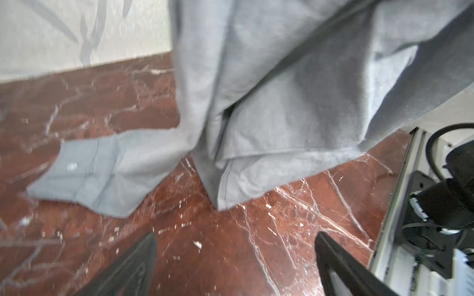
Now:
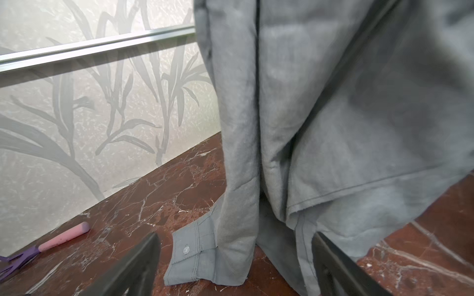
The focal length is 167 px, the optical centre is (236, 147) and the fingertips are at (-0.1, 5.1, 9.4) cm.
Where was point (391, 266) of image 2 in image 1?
[317, 227]
